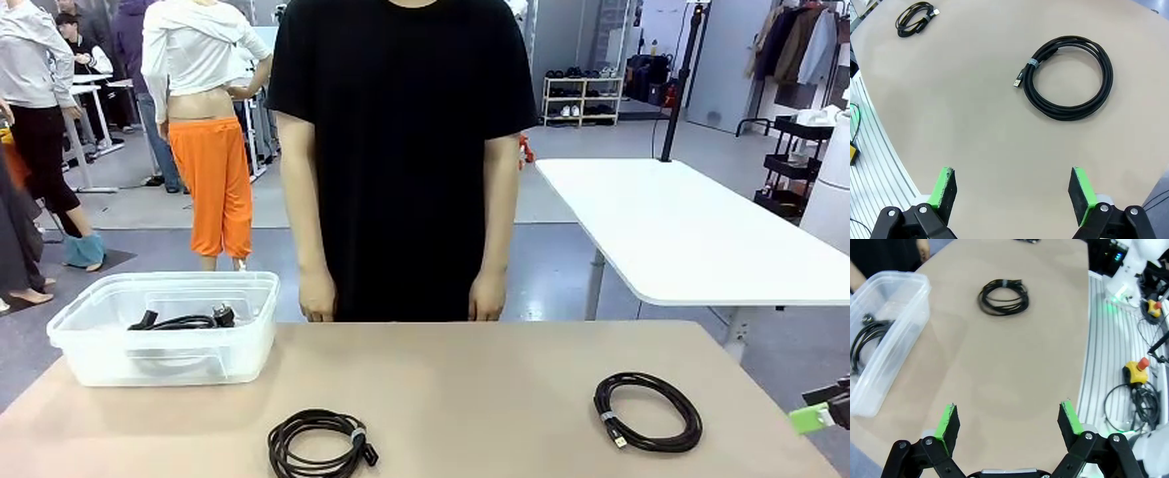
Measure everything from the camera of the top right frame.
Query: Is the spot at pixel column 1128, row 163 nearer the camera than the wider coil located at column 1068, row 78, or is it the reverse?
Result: The spot at pixel column 1128, row 163.
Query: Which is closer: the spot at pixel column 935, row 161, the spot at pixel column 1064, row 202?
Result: The spot at pixel column 1064, row 202.
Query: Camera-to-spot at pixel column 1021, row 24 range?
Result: 0.408 metres.
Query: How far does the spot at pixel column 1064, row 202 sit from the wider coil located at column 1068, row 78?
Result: 0.200 metres.
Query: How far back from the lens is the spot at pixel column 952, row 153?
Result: 0.340 metres.
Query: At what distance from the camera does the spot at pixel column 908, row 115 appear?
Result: 0.402 metres.
